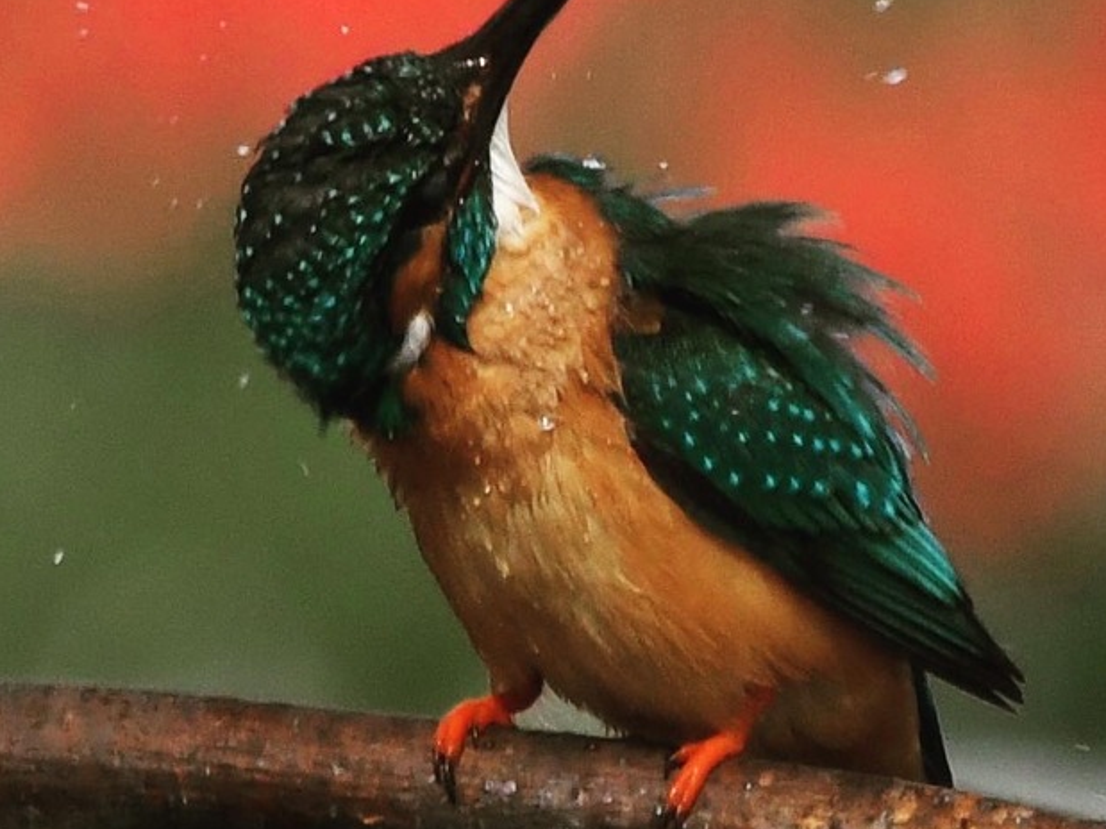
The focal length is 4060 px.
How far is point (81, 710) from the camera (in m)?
0.412
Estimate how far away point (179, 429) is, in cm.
53.2
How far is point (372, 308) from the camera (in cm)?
41.1
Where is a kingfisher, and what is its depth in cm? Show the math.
Location: (615, 420)
Edge pixels: (331, 83), (922, 778)
Apparent size = sqrt((922 - 331)^2 + (778 - 83)^2) = 912 px
True size ≈ 9.6 cm
Distance = focal length * true size / apparent size = 4060 * 9.6 / 912 = 42.7 cm
